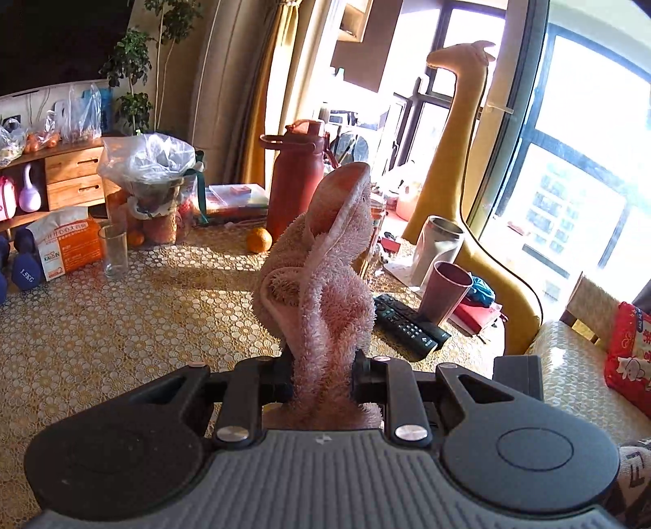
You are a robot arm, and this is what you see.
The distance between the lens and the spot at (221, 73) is 1.42 m.
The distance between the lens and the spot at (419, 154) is 2.91 m.
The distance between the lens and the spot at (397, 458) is 0.05 m.
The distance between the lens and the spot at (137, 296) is 0.42 m.
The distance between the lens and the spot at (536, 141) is 2.02 m.
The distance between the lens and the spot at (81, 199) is 1.24 m.
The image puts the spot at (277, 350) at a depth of 0.41 m.
